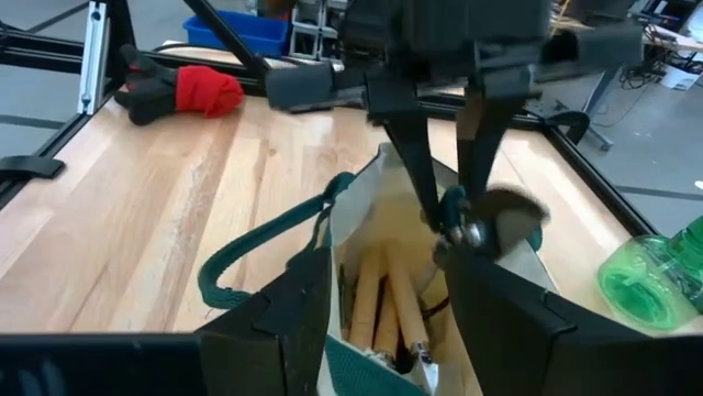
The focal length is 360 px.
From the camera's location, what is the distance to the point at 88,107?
46.8 centimetres

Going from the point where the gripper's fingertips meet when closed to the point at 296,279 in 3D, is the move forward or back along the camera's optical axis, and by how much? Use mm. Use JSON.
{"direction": "back", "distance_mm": 29}

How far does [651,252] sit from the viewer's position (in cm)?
36.0

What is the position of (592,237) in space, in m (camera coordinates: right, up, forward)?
(0.311, -0.049, 0.456)

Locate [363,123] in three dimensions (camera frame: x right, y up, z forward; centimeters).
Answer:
(1.7, 12.2, 57.5)

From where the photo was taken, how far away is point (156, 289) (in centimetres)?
29.9

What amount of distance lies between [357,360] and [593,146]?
119.78 inches

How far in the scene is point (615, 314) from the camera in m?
0.37

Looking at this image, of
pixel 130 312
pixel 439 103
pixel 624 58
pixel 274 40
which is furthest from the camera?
pixel 274 40

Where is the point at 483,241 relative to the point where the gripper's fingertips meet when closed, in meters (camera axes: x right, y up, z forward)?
(0.061, -0.005, 0.085)

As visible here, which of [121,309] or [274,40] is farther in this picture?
[274,40]

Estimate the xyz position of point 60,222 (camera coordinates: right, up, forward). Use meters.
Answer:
(-0.276, -0.022, 0.333)

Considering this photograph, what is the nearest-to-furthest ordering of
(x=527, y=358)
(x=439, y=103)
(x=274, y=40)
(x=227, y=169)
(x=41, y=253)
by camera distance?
(x=527, y=358)
(x=41, y=253)
(x=227, y=169)
(x=439, y=103)
(x=274, y=40)

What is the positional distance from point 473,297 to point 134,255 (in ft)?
1.08

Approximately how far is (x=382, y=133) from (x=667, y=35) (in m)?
2.67

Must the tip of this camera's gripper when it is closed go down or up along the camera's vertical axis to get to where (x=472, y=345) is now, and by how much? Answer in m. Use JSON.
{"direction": "down", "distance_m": 0.018}

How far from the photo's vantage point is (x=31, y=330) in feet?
0.85

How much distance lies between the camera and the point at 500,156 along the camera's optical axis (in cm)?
57.2

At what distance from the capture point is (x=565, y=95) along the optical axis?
122.34 inches

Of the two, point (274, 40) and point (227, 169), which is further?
point (274, 40)

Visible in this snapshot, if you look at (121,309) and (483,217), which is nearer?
(483,217)

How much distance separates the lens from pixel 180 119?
0.49 meters

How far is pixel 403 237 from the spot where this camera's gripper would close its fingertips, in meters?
0.17

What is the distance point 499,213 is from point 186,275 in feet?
0.87

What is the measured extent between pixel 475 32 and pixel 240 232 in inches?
11.29

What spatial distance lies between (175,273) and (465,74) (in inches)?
11.22

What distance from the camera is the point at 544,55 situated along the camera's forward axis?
0.18 meters
